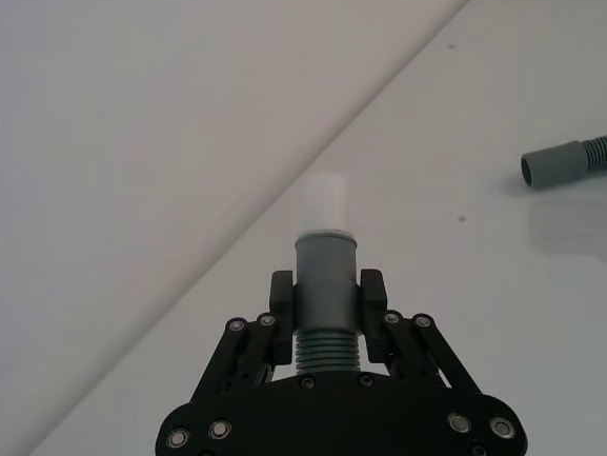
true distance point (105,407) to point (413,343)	243 mm
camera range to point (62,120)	252 mm
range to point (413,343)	134 mm
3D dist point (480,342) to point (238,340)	178 mm
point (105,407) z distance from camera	283 mm
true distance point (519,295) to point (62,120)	306 mm
